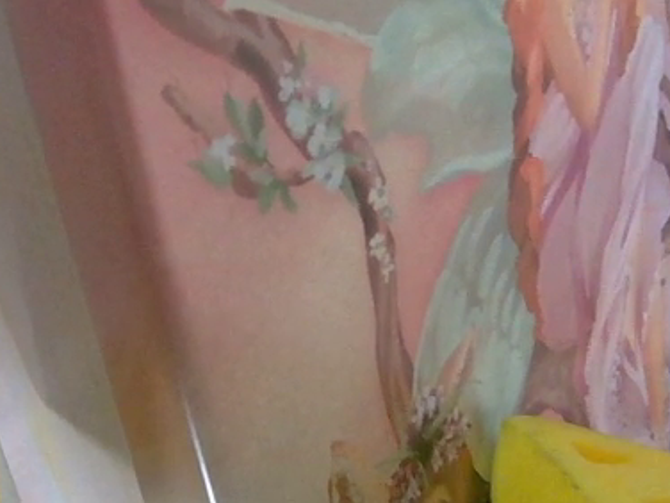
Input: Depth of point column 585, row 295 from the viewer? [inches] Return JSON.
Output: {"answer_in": 4.3}
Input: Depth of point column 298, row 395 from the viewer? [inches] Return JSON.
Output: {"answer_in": 2.8}
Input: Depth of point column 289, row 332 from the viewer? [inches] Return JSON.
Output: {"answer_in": 2.7}
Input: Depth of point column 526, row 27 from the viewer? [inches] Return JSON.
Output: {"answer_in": 3.4}
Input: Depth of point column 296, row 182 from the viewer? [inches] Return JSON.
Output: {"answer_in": 2.6}
